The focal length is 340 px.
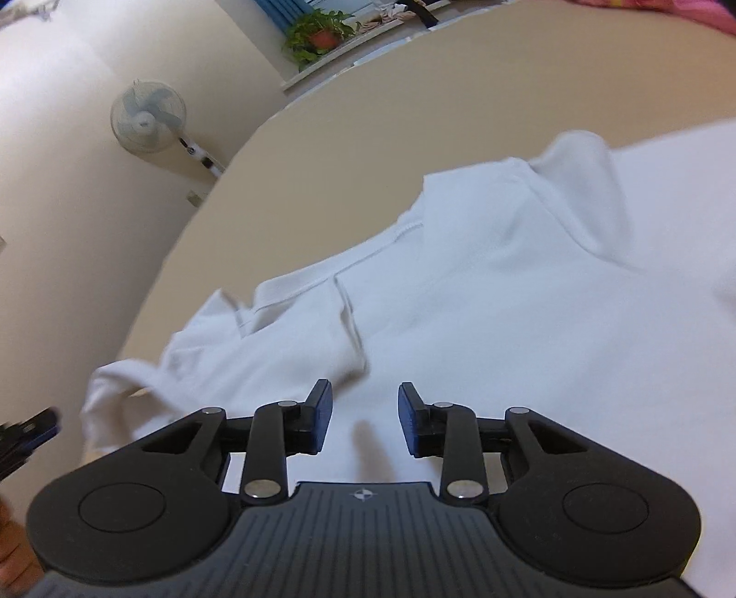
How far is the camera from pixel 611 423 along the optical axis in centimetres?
12.8

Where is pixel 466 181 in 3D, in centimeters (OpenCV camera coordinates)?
(8.4, -10.9, 26.8)

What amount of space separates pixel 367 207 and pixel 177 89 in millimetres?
2005

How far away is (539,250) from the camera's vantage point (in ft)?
0.64

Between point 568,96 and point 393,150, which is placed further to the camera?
point 393,150

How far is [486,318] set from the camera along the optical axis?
19.7 centimetres

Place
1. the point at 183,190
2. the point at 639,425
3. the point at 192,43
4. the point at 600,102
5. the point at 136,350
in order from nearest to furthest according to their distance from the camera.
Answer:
the point at 639,425 < the point at 600,102 < the point at 136,350 < the point at 192,43 < the point at 183,190

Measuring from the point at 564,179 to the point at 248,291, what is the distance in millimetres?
363

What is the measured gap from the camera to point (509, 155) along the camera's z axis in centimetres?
29.9

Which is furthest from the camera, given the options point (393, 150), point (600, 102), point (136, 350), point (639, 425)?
point (136, 350)

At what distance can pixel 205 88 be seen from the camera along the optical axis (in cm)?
155.0

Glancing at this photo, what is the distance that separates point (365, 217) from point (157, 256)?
1.70 metres

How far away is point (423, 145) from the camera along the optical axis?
39.5 cm

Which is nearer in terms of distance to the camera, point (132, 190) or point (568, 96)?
point (568, 96)

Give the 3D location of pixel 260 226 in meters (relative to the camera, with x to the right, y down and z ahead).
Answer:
(-0.165, -0.132, 0.513)

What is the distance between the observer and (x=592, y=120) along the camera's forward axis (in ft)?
0.86

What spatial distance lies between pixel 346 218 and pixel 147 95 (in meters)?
1.76

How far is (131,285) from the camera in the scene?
4.766 feet

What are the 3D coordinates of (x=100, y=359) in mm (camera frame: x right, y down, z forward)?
(-1215, 223, 1231)

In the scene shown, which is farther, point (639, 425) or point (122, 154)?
point (122, 154)

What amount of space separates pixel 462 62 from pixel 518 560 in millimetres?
738

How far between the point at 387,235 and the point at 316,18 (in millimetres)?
2121

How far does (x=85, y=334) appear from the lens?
118.3 centimetres
